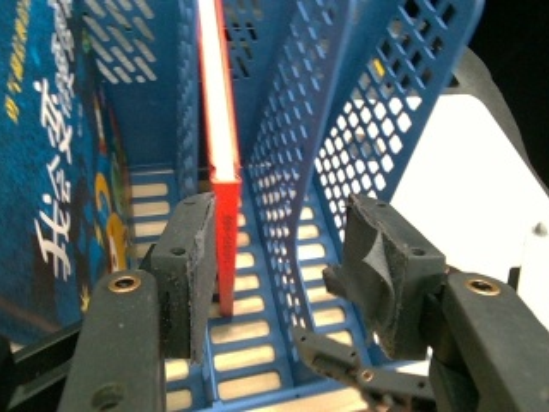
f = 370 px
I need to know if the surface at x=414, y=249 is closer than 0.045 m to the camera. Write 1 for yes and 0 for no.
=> 0
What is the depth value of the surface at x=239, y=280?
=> 0.382 m
